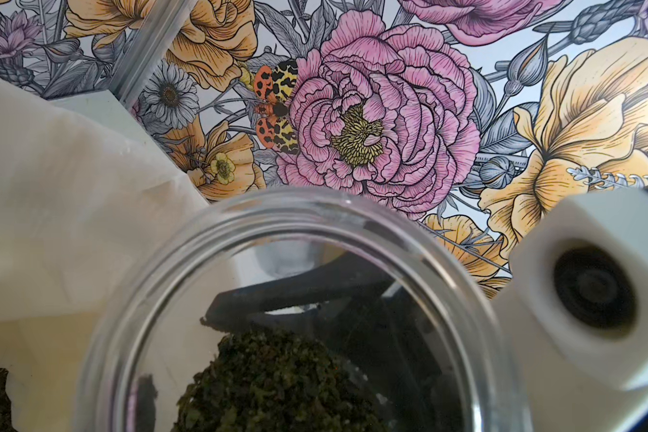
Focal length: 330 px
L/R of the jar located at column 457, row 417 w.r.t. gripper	right
